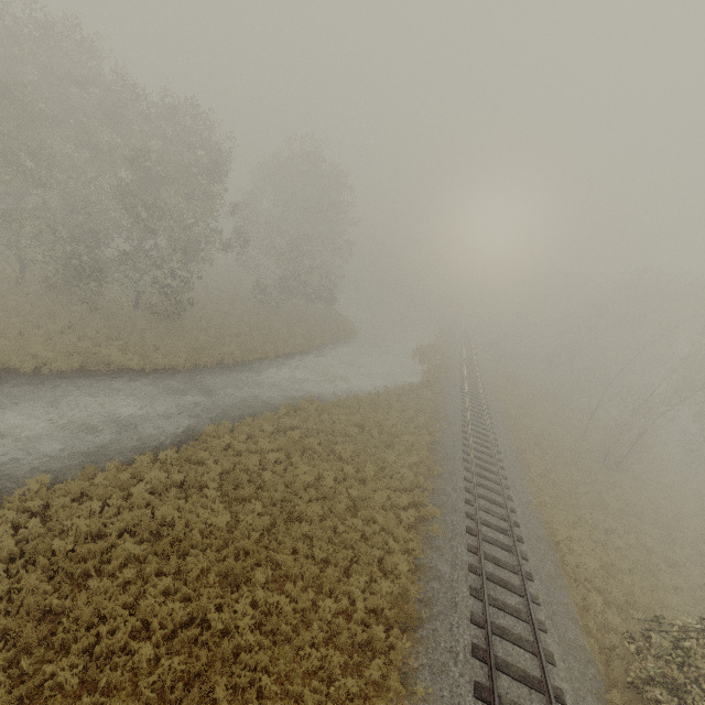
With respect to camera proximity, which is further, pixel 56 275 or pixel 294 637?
pixel 56 275

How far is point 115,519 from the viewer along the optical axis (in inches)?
411

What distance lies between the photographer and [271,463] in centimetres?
1505

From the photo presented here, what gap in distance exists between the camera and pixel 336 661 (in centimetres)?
854

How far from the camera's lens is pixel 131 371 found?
19141 mm

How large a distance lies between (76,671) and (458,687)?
28.4 feet

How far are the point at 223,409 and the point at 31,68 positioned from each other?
69.6ft

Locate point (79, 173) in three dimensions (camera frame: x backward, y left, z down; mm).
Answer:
(-21625, 16726, -10981)

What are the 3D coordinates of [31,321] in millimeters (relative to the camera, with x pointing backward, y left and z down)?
(-19828, 18062, -1766)

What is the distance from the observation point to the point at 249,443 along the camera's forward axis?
1586cm

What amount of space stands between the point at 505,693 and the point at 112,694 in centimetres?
915

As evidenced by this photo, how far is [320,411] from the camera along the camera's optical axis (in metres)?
21.1

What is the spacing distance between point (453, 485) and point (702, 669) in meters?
9.63

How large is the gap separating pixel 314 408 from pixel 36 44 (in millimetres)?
25337

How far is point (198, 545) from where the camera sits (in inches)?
421

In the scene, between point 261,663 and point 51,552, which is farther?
point 51,552

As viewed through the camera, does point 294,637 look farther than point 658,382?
No

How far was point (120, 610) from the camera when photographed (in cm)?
841

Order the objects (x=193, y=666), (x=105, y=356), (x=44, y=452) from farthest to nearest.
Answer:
1. (x=105, y=356)
2. (x=44, y=452)
3. (x=193, y=666)

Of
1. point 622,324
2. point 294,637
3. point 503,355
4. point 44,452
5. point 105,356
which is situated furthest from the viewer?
point 503,355

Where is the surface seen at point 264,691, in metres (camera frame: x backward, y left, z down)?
(-7.96, 1.98, 7.65)

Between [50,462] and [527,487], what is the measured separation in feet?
71.9
